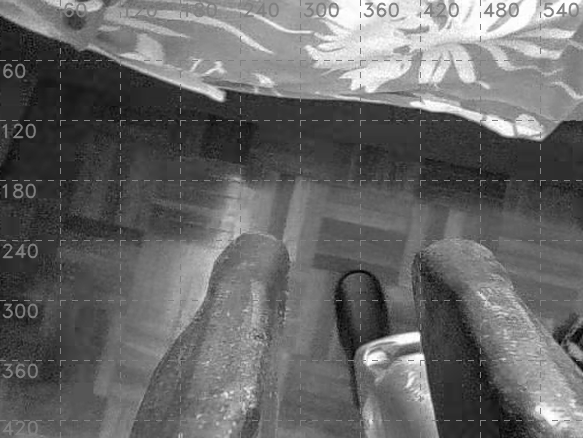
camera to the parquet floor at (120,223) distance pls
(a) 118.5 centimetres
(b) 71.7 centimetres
(b)
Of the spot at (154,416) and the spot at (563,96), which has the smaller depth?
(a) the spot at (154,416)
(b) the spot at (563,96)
(a)
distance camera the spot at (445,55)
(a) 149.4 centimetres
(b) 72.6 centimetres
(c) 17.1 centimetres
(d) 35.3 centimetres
(d)
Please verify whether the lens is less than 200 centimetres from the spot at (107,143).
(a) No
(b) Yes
(b)
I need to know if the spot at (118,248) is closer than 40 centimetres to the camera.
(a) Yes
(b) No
(b)
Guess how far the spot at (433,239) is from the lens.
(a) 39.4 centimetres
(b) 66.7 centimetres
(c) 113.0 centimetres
(b)
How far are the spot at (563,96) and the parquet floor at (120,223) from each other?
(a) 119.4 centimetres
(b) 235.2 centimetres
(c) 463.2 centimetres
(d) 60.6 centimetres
(d)
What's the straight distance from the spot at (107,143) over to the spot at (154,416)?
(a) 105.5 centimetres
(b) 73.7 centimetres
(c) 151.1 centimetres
(b)
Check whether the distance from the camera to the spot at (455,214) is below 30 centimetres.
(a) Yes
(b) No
(b)
